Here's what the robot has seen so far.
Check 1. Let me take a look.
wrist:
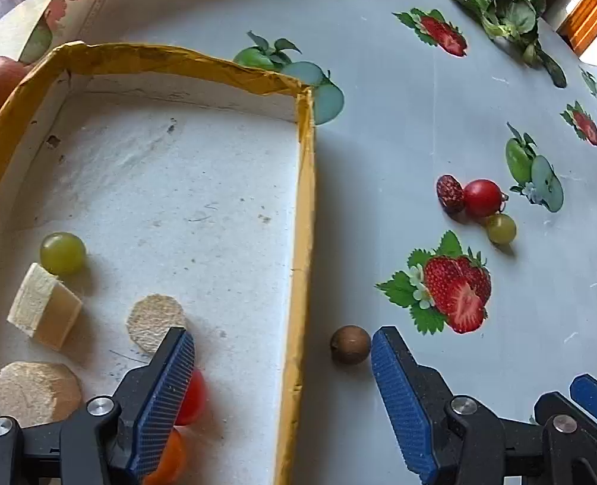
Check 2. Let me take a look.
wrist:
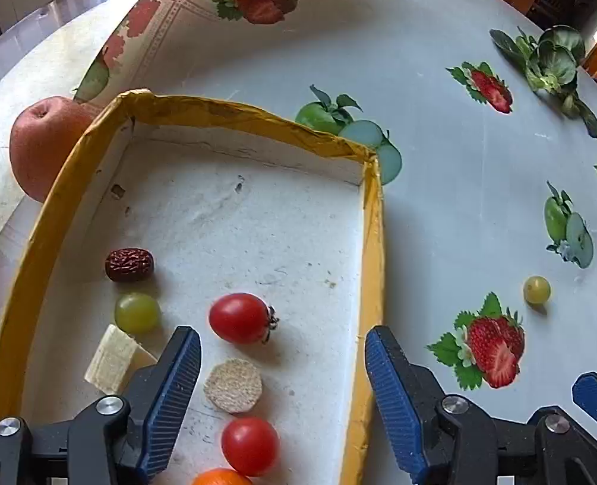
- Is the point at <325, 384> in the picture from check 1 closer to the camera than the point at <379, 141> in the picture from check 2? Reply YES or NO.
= YES
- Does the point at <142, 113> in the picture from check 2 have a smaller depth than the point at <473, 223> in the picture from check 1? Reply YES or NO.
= YES
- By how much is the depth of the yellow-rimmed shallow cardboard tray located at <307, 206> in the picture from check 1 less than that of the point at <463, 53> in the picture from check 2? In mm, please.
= 145
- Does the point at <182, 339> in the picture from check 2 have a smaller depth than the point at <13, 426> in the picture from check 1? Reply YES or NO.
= NO
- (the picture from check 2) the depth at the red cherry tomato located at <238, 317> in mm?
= 187
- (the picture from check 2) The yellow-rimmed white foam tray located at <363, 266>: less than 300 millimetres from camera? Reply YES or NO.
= YES
